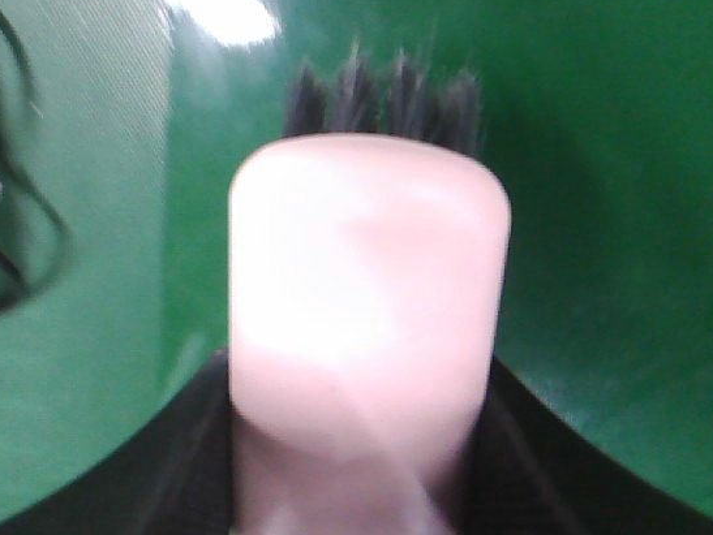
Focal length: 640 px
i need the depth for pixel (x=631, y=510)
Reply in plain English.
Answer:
From the viewpoint of this photo, pixel (x=631, y=510) is 72 mm away.
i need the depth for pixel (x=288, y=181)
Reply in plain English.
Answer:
From the viewpoint of this photo, pixel (x=288, y=181) is 92 mm away.
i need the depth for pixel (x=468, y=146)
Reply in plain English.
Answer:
From the viewpoint of this photo, pixel (x=468, y=146) is 161 mm away.
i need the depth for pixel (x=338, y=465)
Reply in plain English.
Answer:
From the viewpoint of this photo, pixel (x=338, y=465) is 104 mm away.
